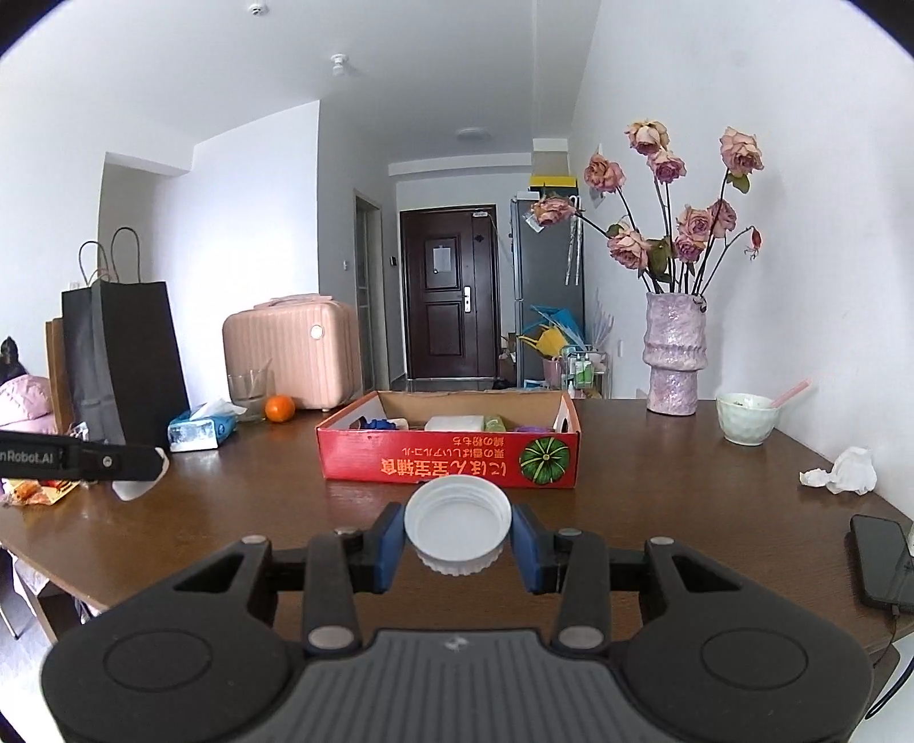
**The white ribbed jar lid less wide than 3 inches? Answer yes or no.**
yes

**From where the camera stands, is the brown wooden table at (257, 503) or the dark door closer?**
the brown wooden table

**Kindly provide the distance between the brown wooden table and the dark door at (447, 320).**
187.5 inches

